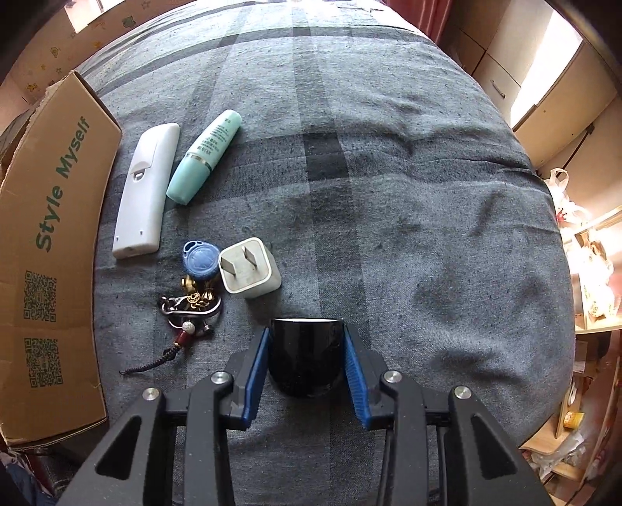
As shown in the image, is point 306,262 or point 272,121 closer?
point 306,262

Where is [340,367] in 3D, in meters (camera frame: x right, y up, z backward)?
(0.016, -0.046, -0.106)

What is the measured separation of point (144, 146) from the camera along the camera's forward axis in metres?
0.159

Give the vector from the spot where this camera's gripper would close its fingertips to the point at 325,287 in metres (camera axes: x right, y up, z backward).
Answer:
(0.010, 0.026, -0.011)

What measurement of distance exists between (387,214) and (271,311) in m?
0.095

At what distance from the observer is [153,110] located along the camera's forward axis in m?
0.187

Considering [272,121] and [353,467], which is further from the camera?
[272,121]

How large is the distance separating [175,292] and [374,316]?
5.06 inches

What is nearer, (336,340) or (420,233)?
(336,340)

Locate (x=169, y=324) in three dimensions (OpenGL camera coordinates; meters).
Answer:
(-0.091, -0.036, -0.138)

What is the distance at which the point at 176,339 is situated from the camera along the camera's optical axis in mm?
128

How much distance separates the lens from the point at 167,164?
16.3 centimetres

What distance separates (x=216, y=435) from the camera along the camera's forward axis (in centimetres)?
5.1

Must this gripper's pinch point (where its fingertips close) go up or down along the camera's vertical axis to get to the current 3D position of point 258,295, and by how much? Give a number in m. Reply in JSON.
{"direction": "up", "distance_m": 0.022}

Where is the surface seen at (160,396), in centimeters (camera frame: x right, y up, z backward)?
(-5.0, -4.3, -6.2)

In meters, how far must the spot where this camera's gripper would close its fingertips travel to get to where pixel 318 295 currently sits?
0.025

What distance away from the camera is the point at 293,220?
0.150m

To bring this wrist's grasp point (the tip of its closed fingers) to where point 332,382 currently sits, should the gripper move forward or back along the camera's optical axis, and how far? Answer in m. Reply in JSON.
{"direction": "back", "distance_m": 0.025}

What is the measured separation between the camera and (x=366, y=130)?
168 millimetres

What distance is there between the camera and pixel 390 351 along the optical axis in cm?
12.7

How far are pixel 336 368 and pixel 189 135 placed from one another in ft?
0.721

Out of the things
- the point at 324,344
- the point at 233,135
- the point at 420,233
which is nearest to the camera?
the point at 324,344

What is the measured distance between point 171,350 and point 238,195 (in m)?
0.112

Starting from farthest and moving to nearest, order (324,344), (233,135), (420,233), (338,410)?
(233,135) > (420,233) > (338,410) > (324,344)

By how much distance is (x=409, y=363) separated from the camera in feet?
0.403

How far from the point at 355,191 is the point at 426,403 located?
131 mm

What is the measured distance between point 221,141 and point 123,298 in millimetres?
139
